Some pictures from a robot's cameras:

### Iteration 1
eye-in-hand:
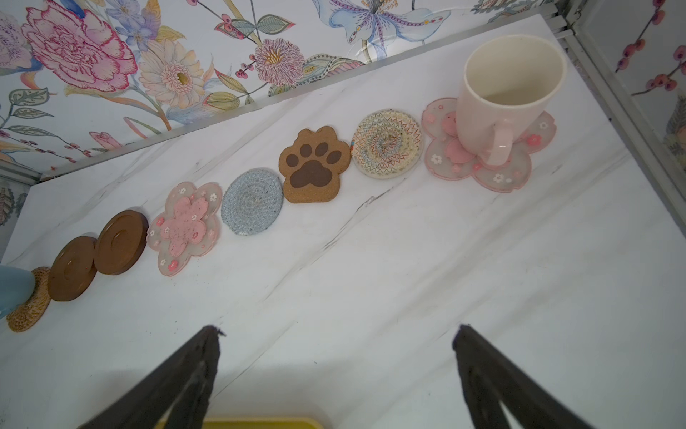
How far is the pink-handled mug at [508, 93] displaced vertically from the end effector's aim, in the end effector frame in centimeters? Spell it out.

Seven centimetres up


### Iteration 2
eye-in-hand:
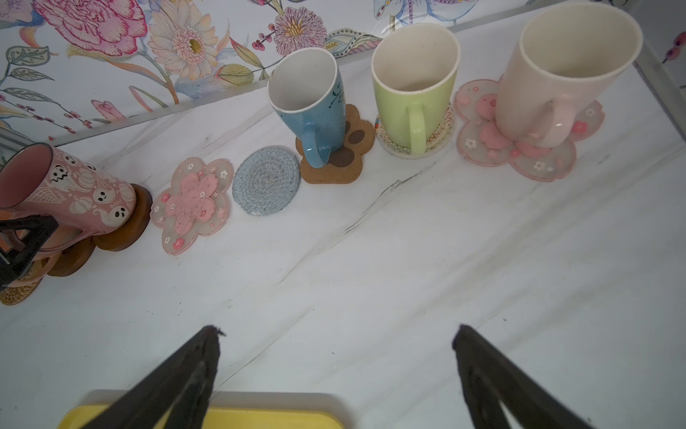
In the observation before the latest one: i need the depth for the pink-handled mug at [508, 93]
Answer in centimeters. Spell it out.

Twenty-seven centimetres

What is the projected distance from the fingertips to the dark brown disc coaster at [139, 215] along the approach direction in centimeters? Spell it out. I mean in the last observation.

Twenty-eight centimetres

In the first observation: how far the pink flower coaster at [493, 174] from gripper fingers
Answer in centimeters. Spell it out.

Twenty-nine centimetres

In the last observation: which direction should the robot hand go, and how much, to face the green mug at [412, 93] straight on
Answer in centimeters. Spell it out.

Seven centimetres to the right and seven centimetres up

